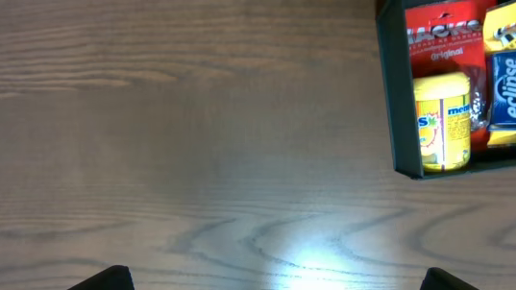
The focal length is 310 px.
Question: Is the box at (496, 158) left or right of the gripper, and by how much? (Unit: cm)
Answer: right: 23.2

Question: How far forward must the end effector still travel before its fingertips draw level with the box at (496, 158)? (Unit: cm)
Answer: 22.5

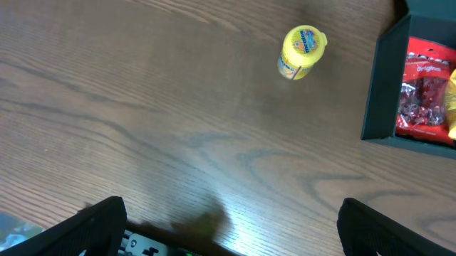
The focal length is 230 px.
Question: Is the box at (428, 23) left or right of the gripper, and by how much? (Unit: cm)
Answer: right: 28.2

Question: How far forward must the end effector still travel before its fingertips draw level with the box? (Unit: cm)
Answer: 28.8

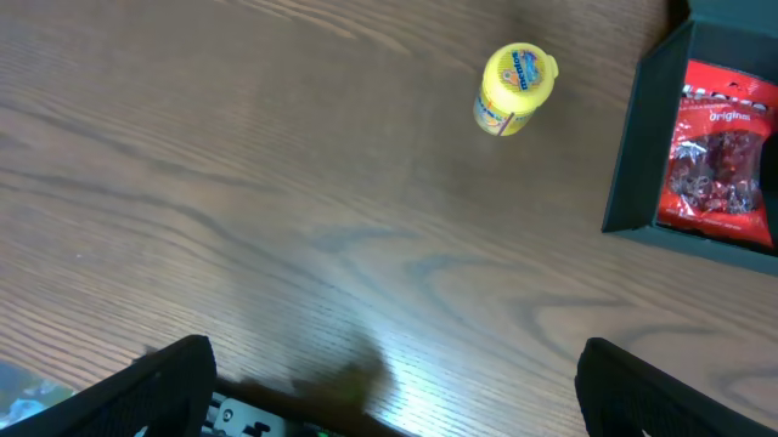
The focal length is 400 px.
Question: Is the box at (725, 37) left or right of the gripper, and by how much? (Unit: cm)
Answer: right: 27.6

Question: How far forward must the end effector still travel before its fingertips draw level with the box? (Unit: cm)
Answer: 28.8

